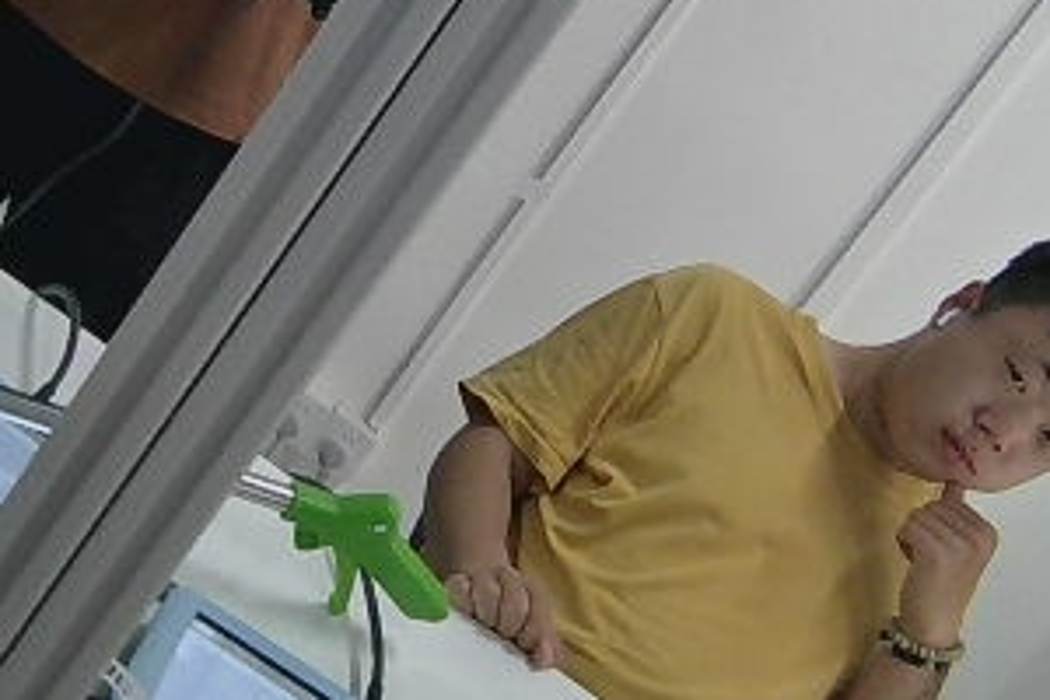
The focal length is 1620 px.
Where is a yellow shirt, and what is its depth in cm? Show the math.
Position in the image: (708, 530)
Edge pixels: (568, 324), (831, 695)
Size in the image = √((831 − 568)² + (695 − 324)²) = 455 px
Real size ≈ 41.7 cm
Distance from the camera = focal length × real size ÷ size in the image = 1620 × 41.7 ÷ 455 = 148.5 cm
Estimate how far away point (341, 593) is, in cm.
112.0
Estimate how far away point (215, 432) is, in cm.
53.1
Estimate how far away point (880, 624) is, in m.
1.51
